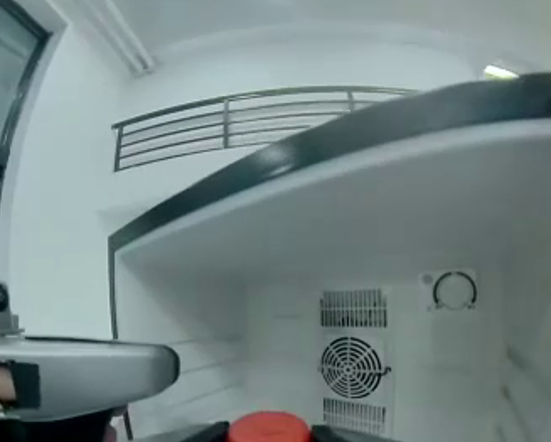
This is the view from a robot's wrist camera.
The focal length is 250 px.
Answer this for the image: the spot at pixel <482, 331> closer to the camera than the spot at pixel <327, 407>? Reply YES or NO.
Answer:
YES
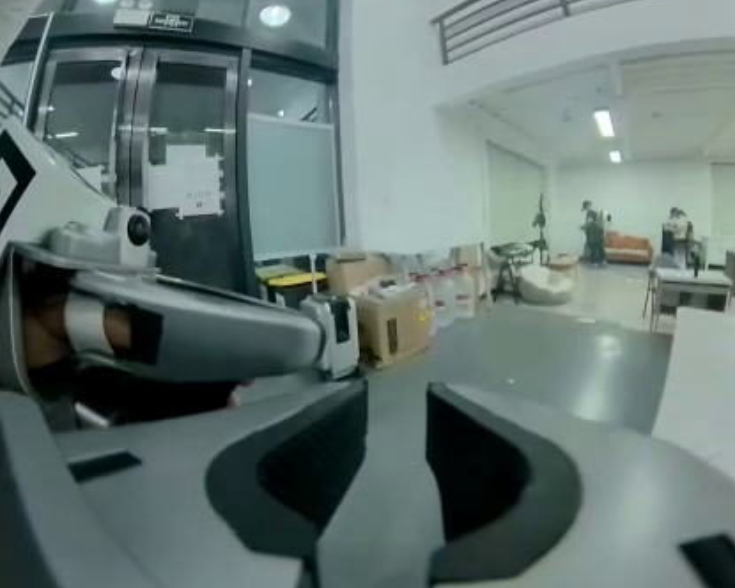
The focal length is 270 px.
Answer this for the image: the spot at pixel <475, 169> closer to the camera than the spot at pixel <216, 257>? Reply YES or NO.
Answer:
NO
